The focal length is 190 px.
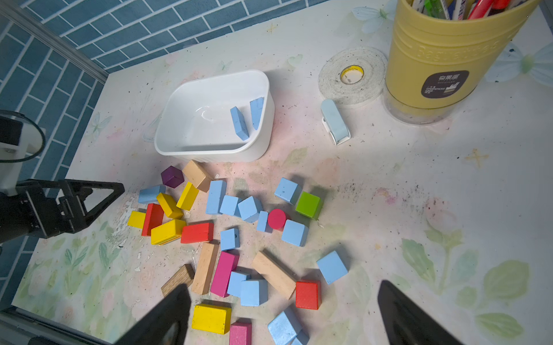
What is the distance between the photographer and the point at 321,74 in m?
0.389

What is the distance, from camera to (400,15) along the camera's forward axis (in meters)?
0.210

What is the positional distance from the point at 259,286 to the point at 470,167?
0.329 meters

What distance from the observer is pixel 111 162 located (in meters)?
0.552

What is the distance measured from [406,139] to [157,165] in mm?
525

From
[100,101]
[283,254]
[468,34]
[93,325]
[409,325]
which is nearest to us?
[409,325]

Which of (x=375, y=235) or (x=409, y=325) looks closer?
(x=409, y=325)

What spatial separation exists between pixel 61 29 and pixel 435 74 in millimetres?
988

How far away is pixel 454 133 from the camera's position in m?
0.279

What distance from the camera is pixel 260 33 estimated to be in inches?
20.26

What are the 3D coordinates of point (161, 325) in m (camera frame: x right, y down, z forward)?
(-0.043, 0.054, 0.072)

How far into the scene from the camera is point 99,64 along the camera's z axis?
73.9 centimetres

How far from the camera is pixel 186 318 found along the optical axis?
90mm

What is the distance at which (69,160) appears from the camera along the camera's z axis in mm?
661

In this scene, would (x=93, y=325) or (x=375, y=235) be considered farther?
(x=93, y=325)

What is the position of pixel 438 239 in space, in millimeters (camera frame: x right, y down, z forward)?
(209, 81, 245)

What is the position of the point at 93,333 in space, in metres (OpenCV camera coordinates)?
(-0.365, 0.299, 0.382)

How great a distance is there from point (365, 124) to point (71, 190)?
0.442 meters

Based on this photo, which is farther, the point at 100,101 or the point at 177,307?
the point at 100,101

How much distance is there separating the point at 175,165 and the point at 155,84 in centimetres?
31.2

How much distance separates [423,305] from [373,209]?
4.67 inches

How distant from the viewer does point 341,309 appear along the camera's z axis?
0.836 ft

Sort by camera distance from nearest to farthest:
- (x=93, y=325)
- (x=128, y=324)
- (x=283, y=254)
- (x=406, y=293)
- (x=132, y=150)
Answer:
(x=406, y=293), (x=283, y=254), (x=128, y=324), (x=93, y=325), (x=132, y=150)
